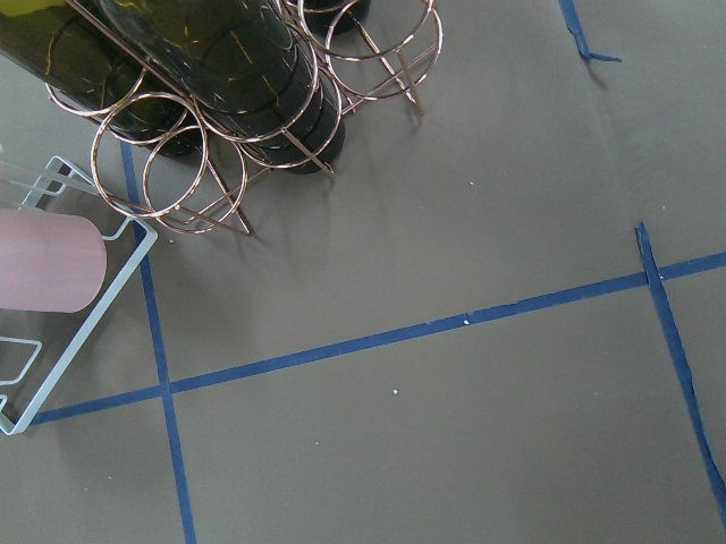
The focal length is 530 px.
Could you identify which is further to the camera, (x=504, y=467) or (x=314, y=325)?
(x=314, y=325)

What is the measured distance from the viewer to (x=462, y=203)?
41.8 cm

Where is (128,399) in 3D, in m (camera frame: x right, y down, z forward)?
(-0.206, 0.109, 0.463)

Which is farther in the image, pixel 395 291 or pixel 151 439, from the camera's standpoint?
pixel 151 439

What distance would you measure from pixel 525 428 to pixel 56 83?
0.413 m

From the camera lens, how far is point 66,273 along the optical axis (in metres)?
0.386

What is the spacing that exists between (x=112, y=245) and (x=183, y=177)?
0.090m

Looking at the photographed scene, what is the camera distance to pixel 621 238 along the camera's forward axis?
0.391 metres

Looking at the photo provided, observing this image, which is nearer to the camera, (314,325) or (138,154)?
(314,325)

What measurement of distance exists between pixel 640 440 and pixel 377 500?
19.8 centimetres

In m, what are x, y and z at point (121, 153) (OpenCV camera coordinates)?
(-0.224, -0.113, 0.489)

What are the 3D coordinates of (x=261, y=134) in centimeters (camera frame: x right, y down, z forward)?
(-6.9, -9.5, 35.5)

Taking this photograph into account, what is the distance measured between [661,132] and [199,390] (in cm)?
42.0

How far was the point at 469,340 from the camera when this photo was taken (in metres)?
0.407

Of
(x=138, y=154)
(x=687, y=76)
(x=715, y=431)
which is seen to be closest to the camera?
(x=715, y=431)

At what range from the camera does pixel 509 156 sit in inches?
16.30

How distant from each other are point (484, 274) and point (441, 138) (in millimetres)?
116

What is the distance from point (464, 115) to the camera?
0.425m

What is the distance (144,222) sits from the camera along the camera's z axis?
0.469 meters

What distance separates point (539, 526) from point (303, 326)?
0.232m

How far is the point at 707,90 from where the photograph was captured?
0.388m

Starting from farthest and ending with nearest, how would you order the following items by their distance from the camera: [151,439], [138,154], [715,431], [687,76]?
[138,154]
[151,439]
[687,76]
[715,431]

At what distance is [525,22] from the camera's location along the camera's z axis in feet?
1.385
